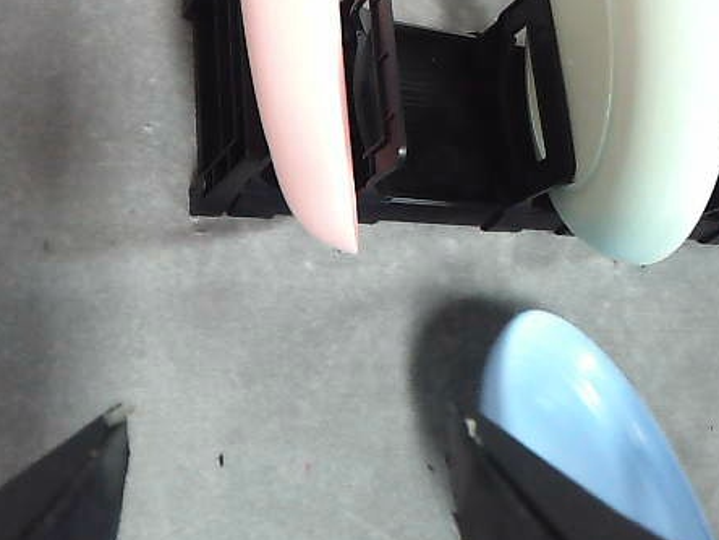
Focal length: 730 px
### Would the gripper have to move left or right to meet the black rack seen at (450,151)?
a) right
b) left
a

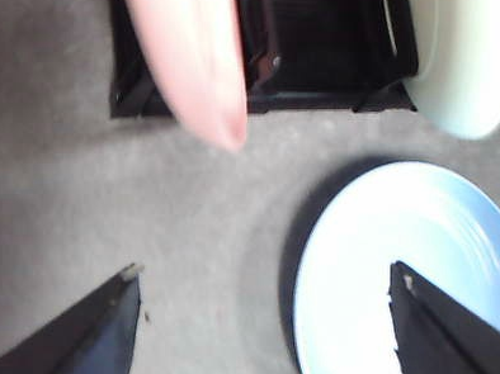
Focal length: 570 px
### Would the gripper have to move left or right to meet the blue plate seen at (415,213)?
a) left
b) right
b

